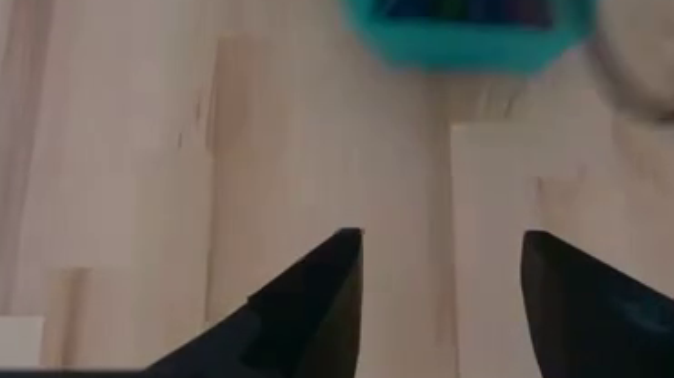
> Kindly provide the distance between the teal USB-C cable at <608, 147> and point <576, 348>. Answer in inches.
no teal USB-C cable visible
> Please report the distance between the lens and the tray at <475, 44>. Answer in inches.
13.5 inches
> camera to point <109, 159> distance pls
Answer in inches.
14.2 inches
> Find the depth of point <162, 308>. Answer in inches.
13.5 inches
